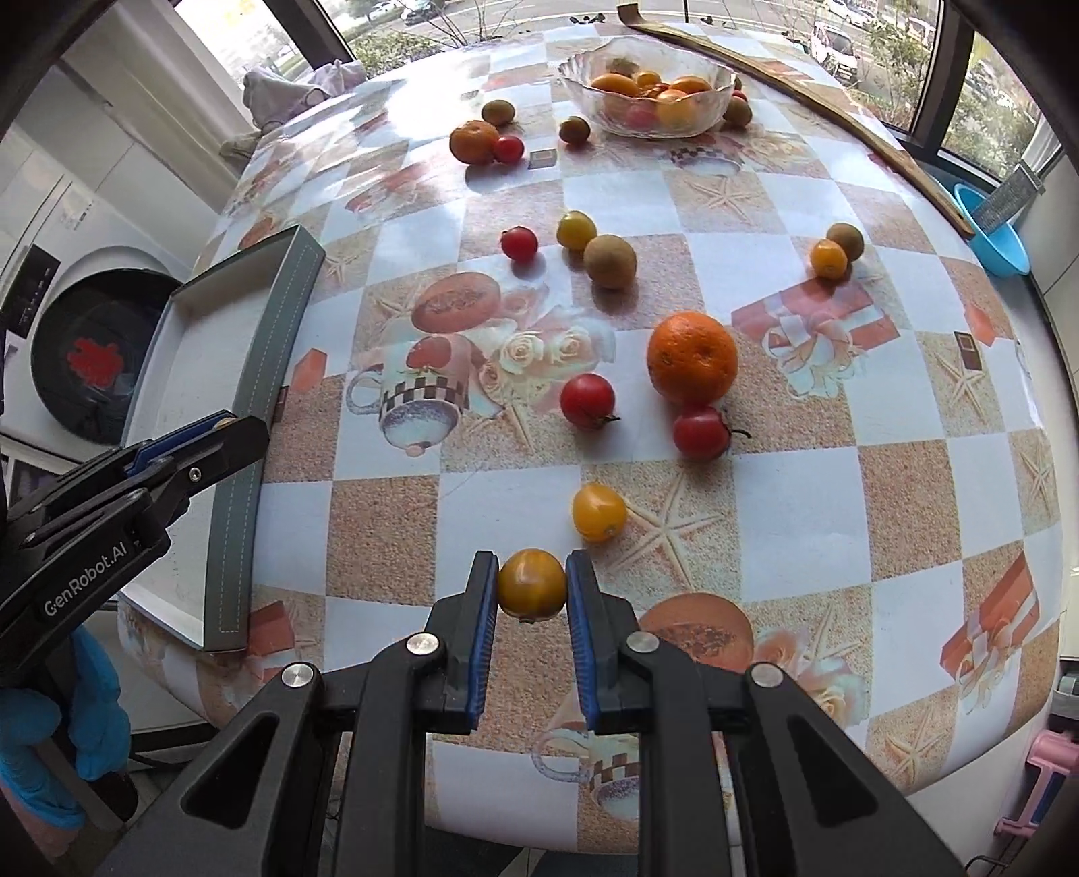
> In the real world, how wide is the red tomato at pixel (586,400)?
It measures about 0.022 metres.
> How wide does the hand have to open to take the yellow tomato at pixel (601,513)?
I'd put it at 0.022 metres.
> From this vantage point, how far off is the big orange at pixel (691,351)?
I'd say 0.145 metres.
> Give the depth of the yellow tomato at pixel (601,513) relative to the camera.
It's roughly 0.153 metres from the lens.
